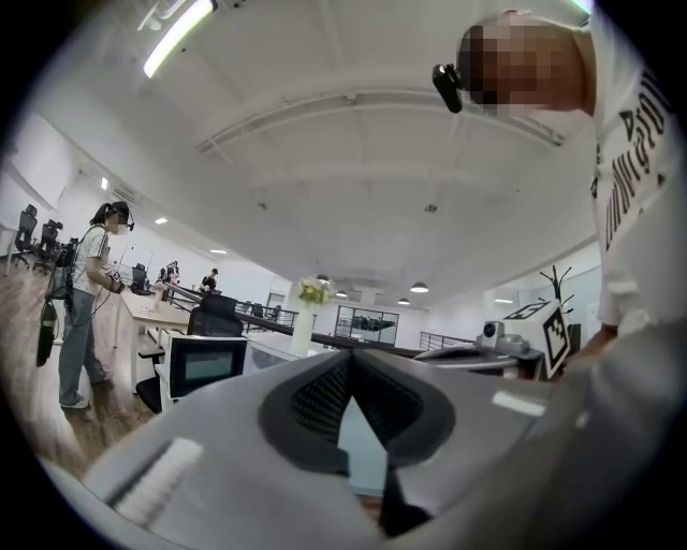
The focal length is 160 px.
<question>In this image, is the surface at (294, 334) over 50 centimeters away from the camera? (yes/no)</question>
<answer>yes</answer>
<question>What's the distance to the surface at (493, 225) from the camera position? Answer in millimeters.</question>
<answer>approximately 2545 millimeters</answer>
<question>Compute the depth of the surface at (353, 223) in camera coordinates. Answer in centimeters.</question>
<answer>approximately 375.0 centimeters</answer>
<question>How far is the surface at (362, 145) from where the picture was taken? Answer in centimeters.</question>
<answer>approximately 208.3 centimeters</answer>
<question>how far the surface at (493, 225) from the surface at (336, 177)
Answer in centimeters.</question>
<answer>approximately 323.9 centimeters</answer>
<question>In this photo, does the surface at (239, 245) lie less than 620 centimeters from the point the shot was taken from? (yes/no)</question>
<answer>yes</answer>
